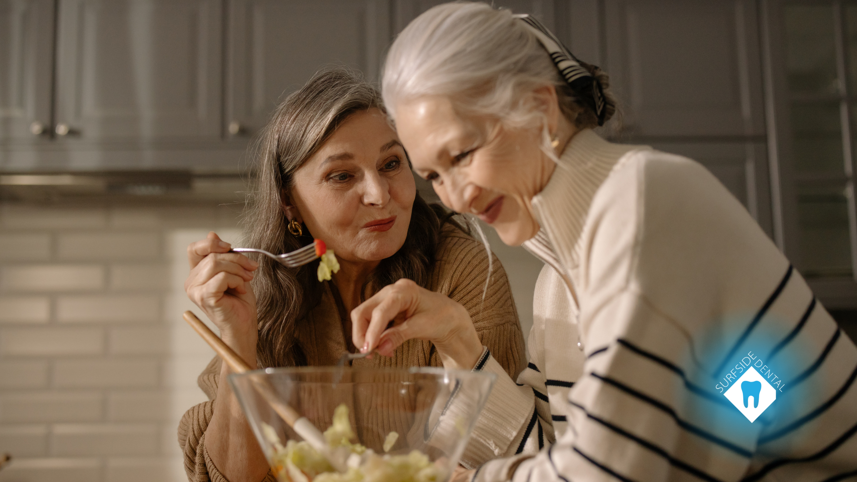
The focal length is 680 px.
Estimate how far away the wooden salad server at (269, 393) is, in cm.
72.9
